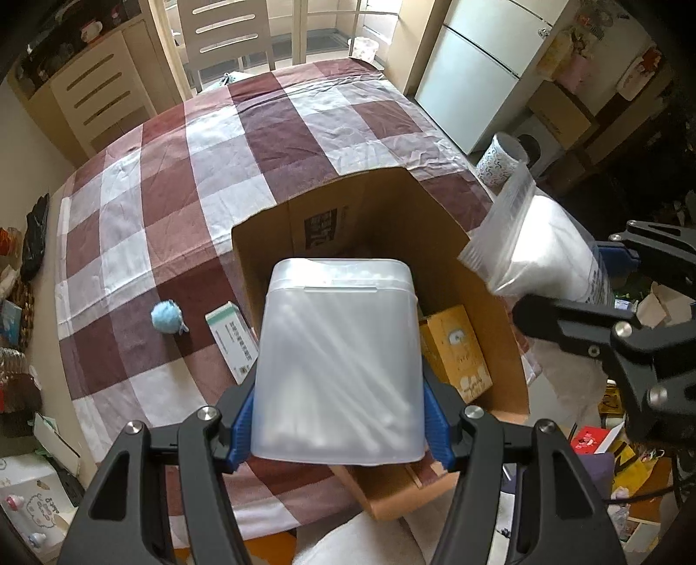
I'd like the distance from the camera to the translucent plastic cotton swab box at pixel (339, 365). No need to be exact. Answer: 3 inches
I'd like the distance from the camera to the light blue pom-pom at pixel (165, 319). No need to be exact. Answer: 11 inches
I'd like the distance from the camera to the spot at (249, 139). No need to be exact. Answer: 15 inches
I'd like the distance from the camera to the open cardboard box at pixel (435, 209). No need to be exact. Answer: 8 inches
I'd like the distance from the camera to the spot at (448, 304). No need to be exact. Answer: 9 inches
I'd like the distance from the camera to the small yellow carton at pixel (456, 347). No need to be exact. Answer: 8 inches
